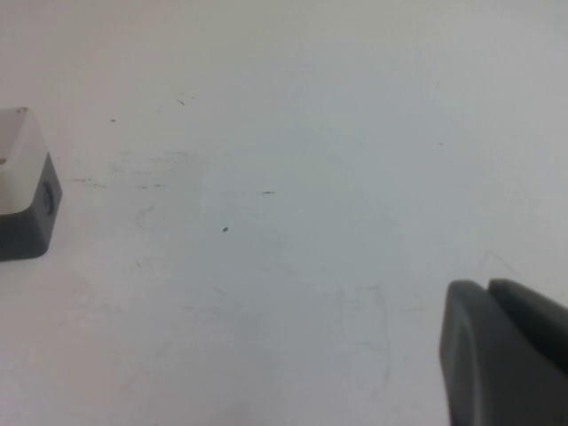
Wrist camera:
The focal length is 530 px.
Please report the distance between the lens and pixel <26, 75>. 20.8 in
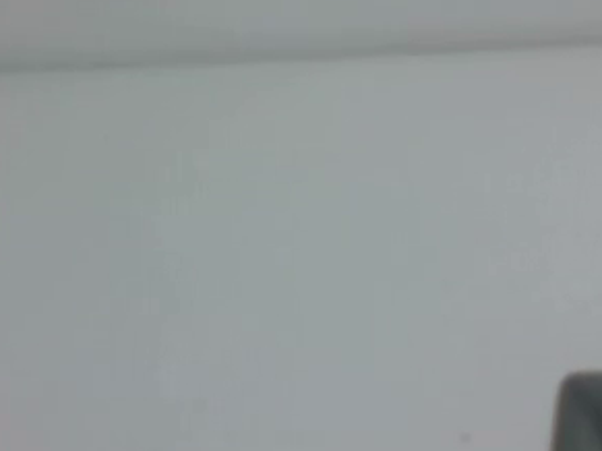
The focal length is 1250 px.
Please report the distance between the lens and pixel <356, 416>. 17.3 in
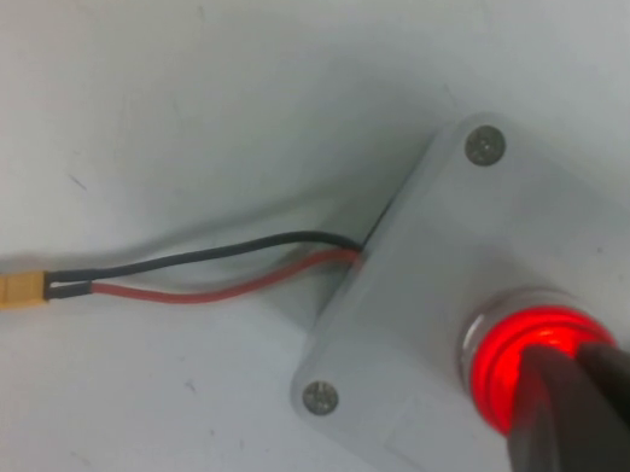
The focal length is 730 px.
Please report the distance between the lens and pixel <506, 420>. 5.0 in
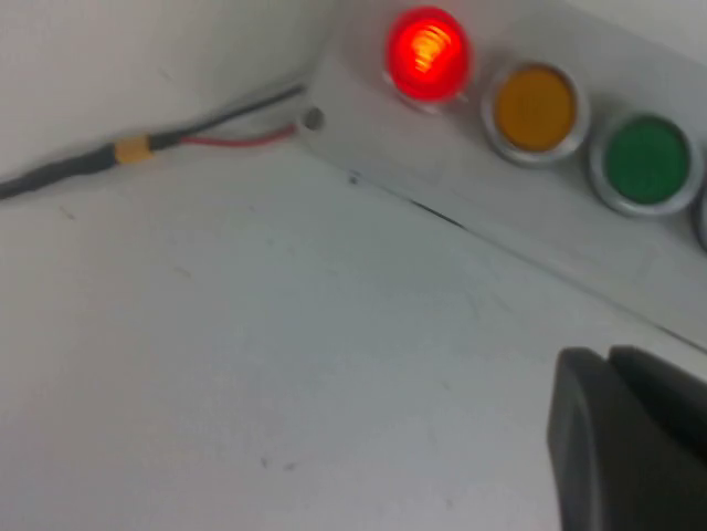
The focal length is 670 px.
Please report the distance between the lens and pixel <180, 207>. 11.9 in
